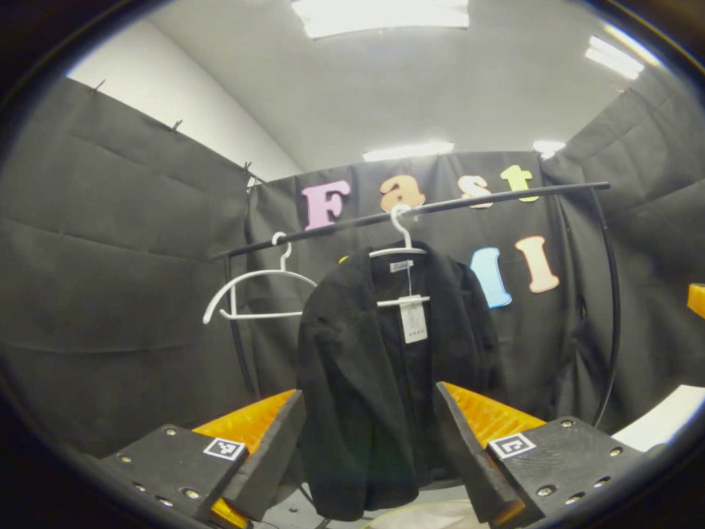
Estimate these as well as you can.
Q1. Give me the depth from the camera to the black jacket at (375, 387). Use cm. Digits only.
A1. 32.0

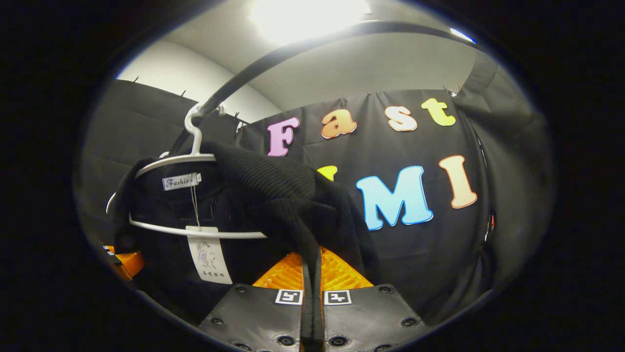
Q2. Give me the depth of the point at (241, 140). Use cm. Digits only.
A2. 118.5

